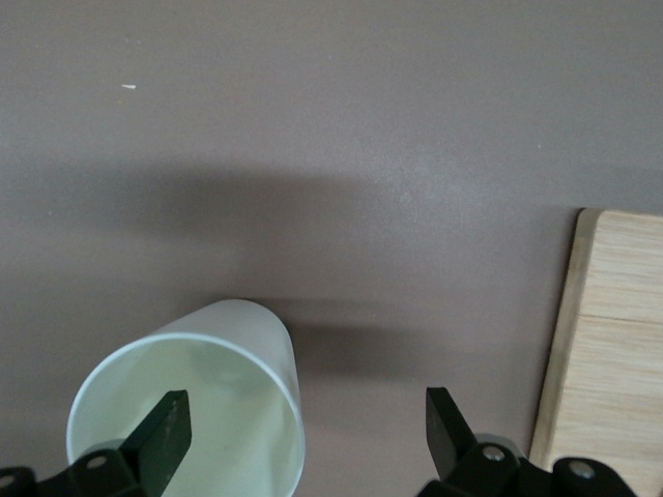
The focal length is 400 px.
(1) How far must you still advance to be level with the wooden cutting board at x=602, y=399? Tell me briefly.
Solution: Estimated 0.031 m.
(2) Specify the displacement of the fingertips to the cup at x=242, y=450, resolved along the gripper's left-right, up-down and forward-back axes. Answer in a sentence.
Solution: That's 0.028 m to the left, 0.026 m down and 0.003 m forward.
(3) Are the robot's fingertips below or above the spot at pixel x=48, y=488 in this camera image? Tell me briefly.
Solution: The robot's fingertips appear above the spot at pixel x=48, y=488 in the camera image.
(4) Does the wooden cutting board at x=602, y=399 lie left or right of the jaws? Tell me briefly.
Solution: Right, as far as I can tell.
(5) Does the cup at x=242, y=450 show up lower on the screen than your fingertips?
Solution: Yes.
